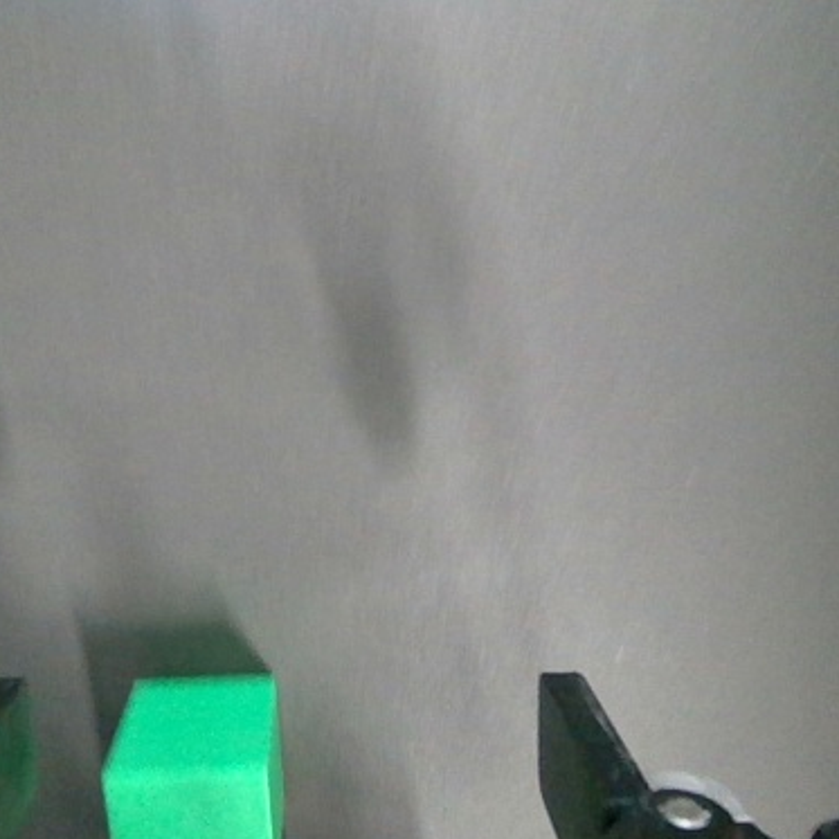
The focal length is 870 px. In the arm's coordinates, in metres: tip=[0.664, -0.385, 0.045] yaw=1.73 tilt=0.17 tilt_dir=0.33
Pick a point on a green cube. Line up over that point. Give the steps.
Green cube: at (192, 781)
Spot straight below the gripper: (292, 609)
Gap right in the image: about -0.021 m
Gap up in the image: about -0.017 m
Image right, in the arm's axes = (cos(yaw), sin(yaw)) = (cos(1.73), sin(1.73)) = (-0.159, 0.987)
Image up, in the arm's axes = (-sin(yaw), cos(yaw)) = (-0.987, -0.159)
Move = gap right * image right + gap up * image up = -0.021 * (-0.159, 0.987) + (-0.017) * (-0.987, -0.159) = (0.020, -0.018) m
New position = tip + move = (0.664, -0.385) + (0.020, -0.018) = (0.684, -0.403) m
Length of the move = sqrt(0.020^2 + (-0.018)^2) = 0.027 m
Lined up before the move (within 0.02 m)? 0.027 >= 0.02, so no
